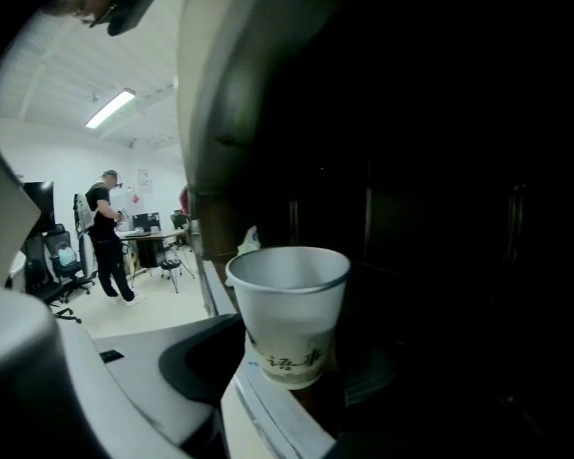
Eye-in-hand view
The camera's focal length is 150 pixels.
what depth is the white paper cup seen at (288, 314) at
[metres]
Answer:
around 0.060 m
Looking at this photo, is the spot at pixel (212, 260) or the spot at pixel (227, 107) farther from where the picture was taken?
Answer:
the spot at pixel (212, 260)
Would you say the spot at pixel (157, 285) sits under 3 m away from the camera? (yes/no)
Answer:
yes
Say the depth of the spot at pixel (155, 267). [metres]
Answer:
around 2.204 m
